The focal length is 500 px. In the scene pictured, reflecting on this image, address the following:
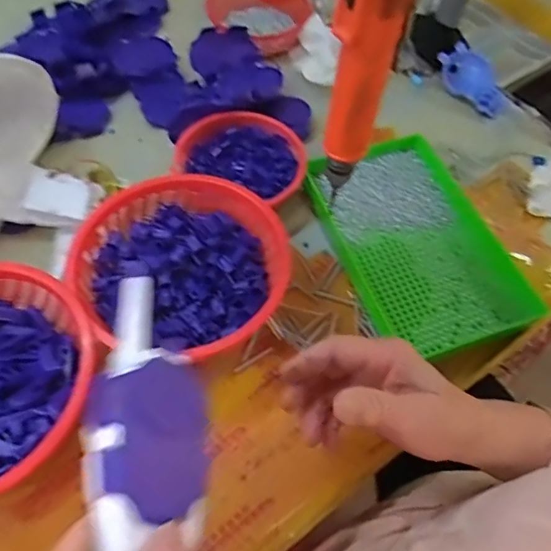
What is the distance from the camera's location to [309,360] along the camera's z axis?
34.2 cm

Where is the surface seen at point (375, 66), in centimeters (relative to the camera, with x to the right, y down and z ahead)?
(6.2, -12.9, 30.8)

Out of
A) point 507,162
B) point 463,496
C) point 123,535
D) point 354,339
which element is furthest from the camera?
point 507,162

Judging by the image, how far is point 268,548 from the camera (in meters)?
0.376

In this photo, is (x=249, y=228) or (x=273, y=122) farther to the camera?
(x=273, y=122)

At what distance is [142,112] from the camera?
1.965ft

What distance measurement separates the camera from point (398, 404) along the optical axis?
1.011 feet

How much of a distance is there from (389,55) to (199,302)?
25.4cm

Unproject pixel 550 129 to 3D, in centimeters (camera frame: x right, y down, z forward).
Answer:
(33.7, -17.9, 61.1)

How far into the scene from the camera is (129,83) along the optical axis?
597 mm

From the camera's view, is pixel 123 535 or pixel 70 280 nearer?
pixel 123 535

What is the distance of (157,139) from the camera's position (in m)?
0.588

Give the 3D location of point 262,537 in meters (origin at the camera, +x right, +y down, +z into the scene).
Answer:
(-0.010, 0.200, 0.380)

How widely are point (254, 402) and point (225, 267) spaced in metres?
0.122

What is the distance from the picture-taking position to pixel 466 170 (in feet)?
1.933

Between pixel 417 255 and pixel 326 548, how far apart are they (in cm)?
28.5

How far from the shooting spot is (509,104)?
0.626 m

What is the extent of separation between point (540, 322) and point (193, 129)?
38.7cm

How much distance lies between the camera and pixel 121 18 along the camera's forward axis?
2.173ft

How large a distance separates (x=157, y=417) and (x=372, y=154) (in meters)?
0.418

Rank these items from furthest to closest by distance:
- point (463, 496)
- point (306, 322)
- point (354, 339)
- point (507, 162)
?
point (507, 162) → point (306, 322) → point (463, 496) → point (354, 339)

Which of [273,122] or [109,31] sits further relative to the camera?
[109,31]

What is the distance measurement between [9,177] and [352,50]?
37.9 centimetres
